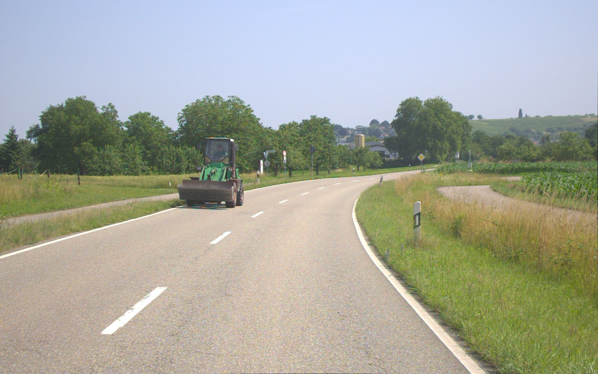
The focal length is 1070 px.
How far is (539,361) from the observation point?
25.0 ft

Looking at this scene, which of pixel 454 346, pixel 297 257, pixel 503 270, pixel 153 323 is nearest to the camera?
pixel 454 346

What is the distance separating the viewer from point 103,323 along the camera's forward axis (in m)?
10.6

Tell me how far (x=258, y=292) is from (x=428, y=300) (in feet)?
7.12

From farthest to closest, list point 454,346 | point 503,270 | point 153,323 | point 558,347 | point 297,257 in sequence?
point 297,257, point 503,270, point 153,323, point 454,346, point 558,347

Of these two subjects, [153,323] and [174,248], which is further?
[174,248]

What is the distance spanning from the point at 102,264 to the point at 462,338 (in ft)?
26.2

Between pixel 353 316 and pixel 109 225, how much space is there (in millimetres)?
15385

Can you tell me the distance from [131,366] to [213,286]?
5.90 metres

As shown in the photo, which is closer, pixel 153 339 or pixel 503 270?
pixel 153 339

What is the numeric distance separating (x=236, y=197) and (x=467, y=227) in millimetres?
16484

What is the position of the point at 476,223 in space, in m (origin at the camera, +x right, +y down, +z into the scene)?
(3.73, 0.84, 22.25)

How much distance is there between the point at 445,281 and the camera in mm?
13292

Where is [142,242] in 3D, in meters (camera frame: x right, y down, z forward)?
(-3.10, 1.18, 21.38)

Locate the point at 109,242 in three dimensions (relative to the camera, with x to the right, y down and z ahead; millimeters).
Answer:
(-3698, 1169, 20993)

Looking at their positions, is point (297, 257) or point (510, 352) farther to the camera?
point (297, 257)

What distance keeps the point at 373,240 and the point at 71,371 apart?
16378mm

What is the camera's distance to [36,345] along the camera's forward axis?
931 centimetres

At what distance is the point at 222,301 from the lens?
1271cm

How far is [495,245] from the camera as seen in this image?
20.0m

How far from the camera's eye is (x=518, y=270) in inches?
603

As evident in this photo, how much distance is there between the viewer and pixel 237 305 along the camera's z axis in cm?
1232

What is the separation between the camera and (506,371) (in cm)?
822
